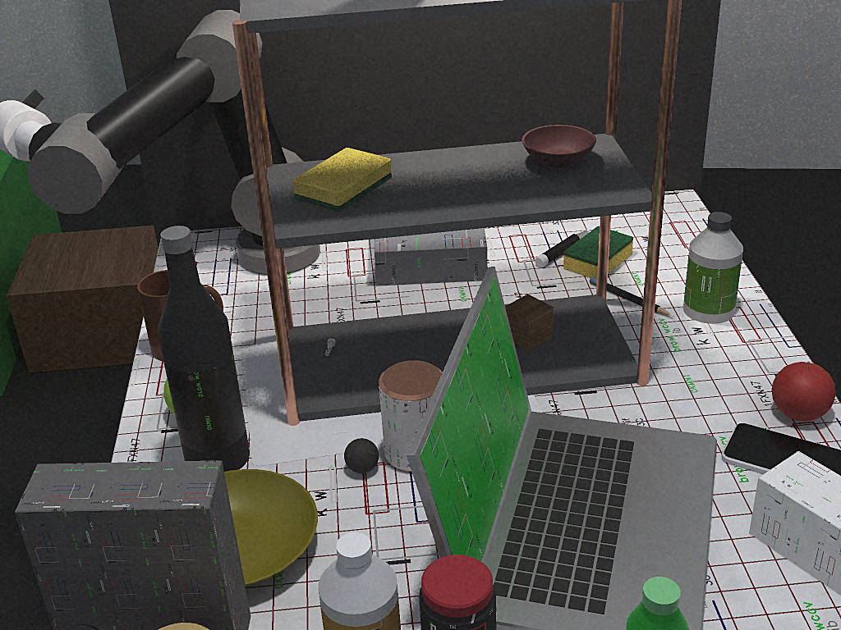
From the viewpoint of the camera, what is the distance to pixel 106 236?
9.762ft

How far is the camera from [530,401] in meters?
1.347

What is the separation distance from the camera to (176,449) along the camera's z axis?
129.9 centimetres

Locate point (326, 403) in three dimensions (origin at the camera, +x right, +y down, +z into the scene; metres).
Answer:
(-0.116, 0.109, 1.342)

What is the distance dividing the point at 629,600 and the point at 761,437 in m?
0.310

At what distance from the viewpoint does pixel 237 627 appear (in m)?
1.015

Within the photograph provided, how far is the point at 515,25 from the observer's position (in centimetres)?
163.0

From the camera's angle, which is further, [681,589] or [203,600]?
[681,589]

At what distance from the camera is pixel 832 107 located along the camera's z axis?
3571mm

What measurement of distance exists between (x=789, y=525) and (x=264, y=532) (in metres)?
0.543

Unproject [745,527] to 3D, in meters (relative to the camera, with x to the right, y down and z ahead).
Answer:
(0.343, 0.224, 1.151)

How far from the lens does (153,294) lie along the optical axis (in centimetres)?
145.9

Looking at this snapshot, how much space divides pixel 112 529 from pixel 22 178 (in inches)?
95.87

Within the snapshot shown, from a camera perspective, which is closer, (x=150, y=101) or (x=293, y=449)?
(x=293, y=449)

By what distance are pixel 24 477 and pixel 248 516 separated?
152.9cm

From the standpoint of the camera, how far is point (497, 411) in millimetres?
1184

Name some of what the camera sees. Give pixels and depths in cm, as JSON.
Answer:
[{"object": "block", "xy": [530, 321], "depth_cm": 139.4}, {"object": "jar", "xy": [457, 595], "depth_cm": 93.3}]

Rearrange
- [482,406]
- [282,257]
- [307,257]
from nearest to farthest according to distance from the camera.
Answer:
[482,406] < [282,257] < [307,257]
